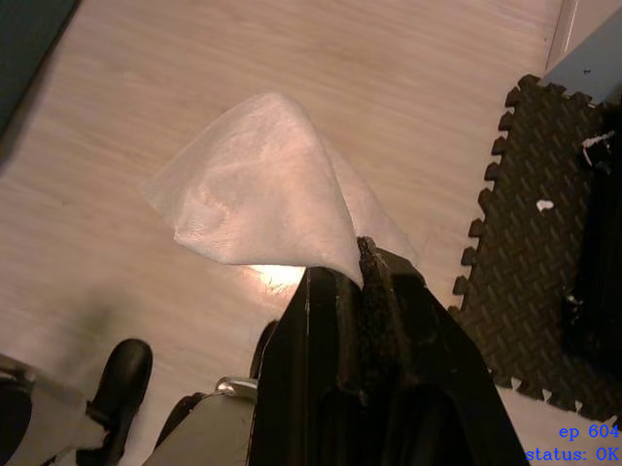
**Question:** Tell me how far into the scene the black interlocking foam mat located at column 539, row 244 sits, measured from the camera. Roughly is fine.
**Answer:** ~686 millimeters

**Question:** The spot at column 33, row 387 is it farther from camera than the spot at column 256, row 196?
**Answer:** yes

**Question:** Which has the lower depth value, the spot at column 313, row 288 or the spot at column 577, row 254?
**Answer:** the spot at column 313, row 288

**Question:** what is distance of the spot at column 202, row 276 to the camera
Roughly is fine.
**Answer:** ~661 millimeters

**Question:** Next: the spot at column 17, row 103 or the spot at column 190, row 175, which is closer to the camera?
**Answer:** the spot at column 190, row 175

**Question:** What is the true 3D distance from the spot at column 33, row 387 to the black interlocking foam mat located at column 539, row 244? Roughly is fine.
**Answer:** ~743 millimeters

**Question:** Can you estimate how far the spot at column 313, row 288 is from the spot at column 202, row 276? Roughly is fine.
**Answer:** ~616 millimeters

